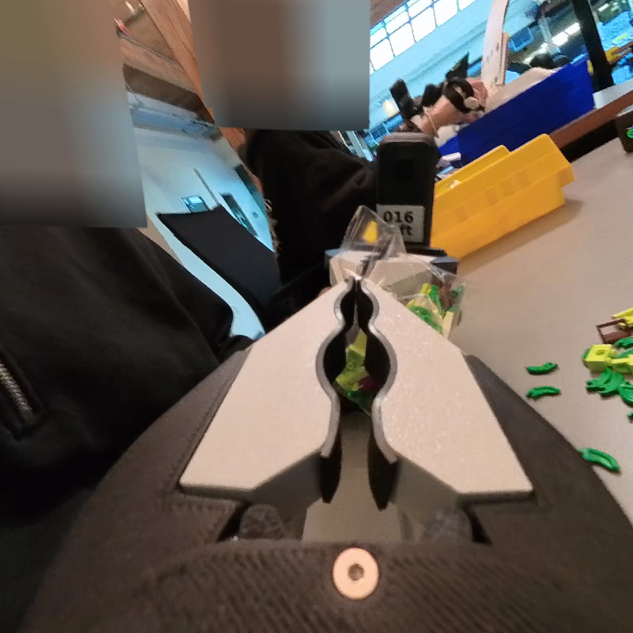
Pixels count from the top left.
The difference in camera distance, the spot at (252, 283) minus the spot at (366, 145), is -3568 mm.
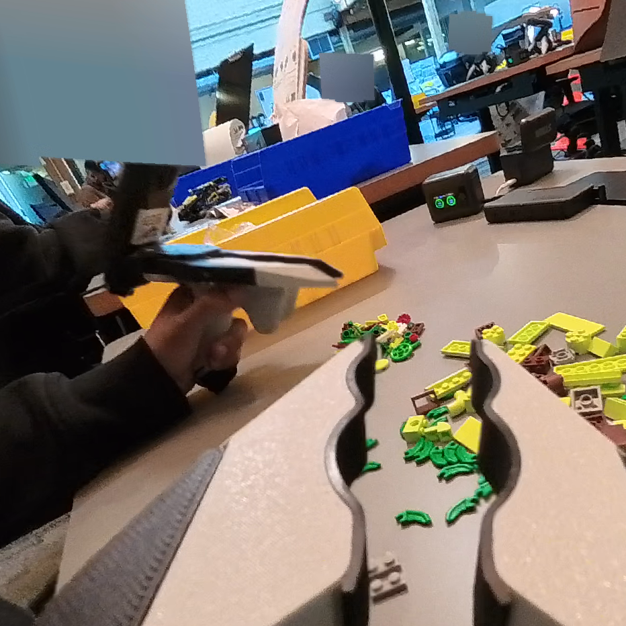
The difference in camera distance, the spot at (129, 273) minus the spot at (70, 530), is 106 mm.
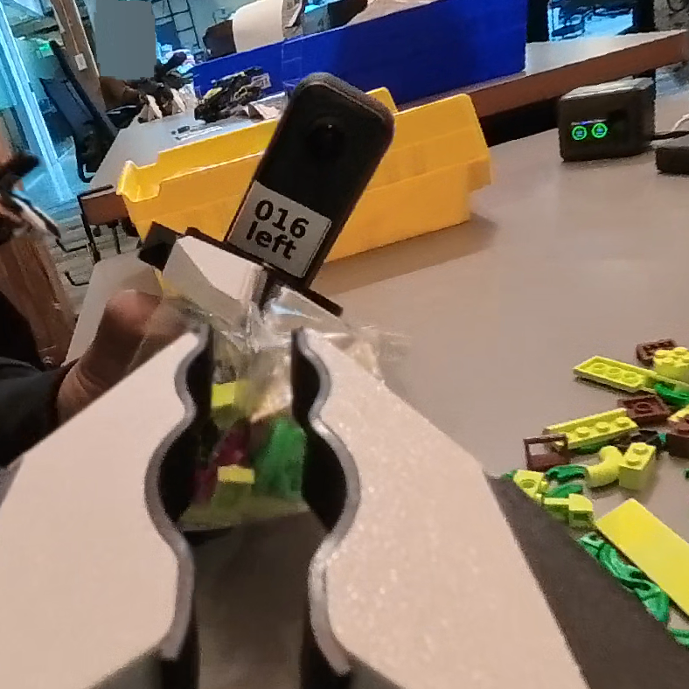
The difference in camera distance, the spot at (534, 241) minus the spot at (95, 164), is -3407 mm.
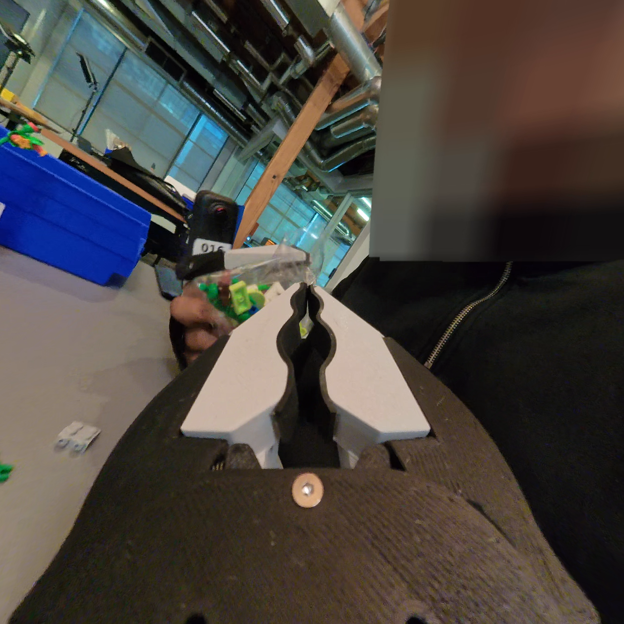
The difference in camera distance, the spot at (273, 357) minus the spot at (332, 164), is -3772 mm.
